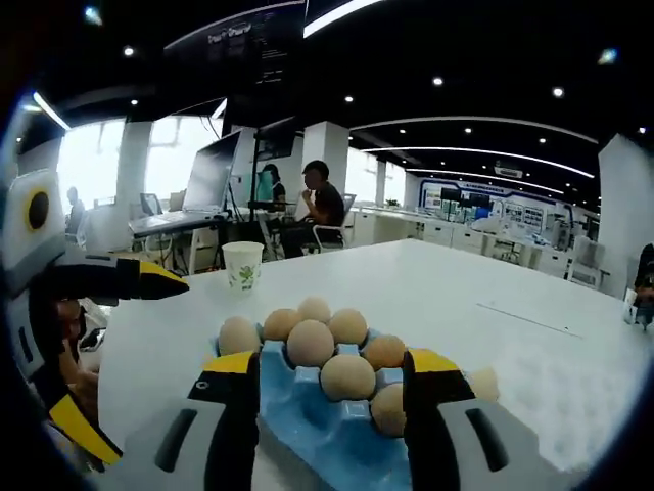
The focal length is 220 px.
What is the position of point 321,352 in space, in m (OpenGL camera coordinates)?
(-0.007, -0.078, -0.157)

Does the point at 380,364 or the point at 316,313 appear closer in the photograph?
the point at 380,364

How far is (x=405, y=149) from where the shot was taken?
17.129ft

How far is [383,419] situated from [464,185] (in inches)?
288.58

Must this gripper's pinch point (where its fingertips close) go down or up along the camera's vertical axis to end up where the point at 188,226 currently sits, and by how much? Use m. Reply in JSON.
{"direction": "up", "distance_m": 0.121}

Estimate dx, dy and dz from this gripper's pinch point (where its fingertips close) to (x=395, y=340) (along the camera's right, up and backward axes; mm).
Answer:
(43, -17, -38)

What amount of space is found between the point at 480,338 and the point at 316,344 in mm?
250

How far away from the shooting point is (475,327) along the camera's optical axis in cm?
26.9

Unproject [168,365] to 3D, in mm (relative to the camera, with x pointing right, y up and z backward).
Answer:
(-172, -119, -156)

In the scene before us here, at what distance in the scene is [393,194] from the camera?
231.77 inches

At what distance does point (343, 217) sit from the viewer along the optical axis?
2.047 metres

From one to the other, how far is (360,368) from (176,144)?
4.773 metres

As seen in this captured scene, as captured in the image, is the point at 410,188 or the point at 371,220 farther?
the point at 410,188

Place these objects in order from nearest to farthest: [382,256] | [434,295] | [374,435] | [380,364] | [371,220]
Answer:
[374,435], [380,364], [434,295], [382,256], [371,220]

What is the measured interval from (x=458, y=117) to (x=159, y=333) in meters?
4.433

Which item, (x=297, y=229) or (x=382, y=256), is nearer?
(x=382, y=256)

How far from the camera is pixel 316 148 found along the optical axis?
4.054m

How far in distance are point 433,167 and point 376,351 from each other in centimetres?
684.6

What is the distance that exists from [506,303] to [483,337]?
182 mm

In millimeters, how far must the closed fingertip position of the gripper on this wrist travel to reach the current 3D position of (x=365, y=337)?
76

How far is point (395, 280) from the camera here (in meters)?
0.466

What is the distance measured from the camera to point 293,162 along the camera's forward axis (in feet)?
16.121

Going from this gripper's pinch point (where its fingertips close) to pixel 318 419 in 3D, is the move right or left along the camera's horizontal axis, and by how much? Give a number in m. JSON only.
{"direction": "left", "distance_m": 0.020}

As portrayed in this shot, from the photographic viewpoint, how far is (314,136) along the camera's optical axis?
404.7 centimetres

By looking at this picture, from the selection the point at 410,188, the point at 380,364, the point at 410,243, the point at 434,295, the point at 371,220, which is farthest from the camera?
the point at 410,188

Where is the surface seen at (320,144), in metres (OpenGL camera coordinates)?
(-0.212, 2.201, -3.970)

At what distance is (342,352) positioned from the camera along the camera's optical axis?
168 mm
